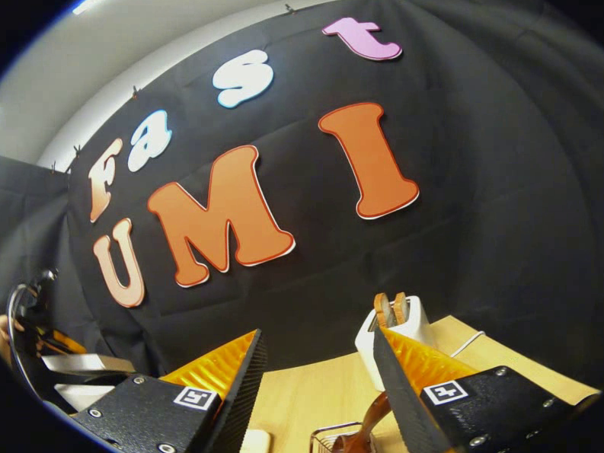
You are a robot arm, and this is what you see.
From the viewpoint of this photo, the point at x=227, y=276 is 61 cm away.
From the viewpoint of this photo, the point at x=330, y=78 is 56 cm away.
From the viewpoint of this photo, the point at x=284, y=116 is 58 cm away.
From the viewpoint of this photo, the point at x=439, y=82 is 50 cm away.
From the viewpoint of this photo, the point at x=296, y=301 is 60 cm away.
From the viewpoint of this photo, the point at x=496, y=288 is 50 cm away.
